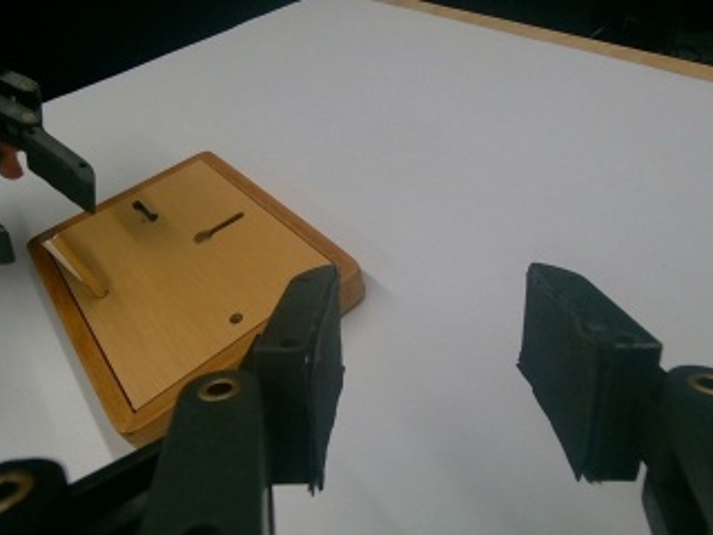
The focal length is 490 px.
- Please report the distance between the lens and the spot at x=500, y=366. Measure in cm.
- 20.3 cm
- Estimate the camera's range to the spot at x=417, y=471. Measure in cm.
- 18.0 cm
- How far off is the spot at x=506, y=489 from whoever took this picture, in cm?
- 16.8 cm
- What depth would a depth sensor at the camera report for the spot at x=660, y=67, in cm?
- 34.6 cm
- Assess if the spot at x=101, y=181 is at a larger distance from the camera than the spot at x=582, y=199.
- yes
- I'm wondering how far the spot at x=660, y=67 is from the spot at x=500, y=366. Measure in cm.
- 29.3 cm
